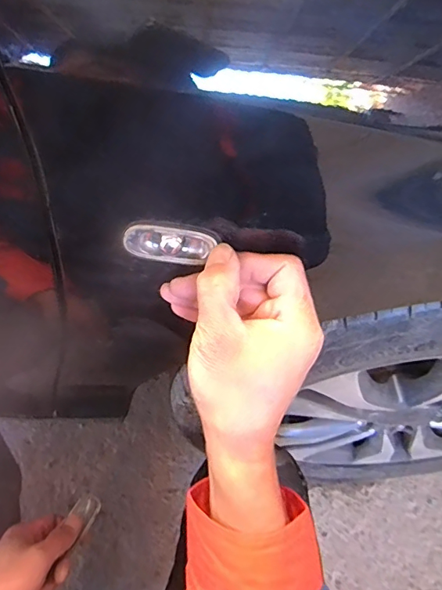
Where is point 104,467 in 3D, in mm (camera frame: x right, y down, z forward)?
(-230, 326, 891)

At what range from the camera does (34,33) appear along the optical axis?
0.391 m

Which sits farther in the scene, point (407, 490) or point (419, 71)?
point (407, 490)

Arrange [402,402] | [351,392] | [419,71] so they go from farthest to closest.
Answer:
[402,402], [351,392], [419,71]

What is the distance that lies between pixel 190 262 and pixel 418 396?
450 millimetres

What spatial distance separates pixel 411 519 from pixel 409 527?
0.053 feet

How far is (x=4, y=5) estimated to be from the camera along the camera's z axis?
1.185 ft

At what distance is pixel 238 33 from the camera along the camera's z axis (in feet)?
1.460

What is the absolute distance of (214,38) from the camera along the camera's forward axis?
44.6 cm

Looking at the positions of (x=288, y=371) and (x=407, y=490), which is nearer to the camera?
(x=288, y=371)

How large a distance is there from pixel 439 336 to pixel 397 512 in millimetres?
648

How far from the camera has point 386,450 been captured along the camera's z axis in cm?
81.9

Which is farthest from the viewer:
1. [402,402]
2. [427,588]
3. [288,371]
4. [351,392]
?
[427,588]

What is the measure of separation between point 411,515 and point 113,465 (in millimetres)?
587

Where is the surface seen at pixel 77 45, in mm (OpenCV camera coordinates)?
(-145, -253, 417)

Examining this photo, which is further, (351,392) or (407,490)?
(407,490)

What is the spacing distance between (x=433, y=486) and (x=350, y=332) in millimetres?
705

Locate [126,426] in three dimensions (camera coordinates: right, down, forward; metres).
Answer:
(-0.198, 0.261, 0.934)

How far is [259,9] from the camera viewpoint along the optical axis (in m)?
0.431

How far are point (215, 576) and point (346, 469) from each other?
2.116ft

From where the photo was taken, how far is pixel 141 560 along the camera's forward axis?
0.821 meters

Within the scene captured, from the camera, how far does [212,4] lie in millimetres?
425

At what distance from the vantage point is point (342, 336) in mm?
469
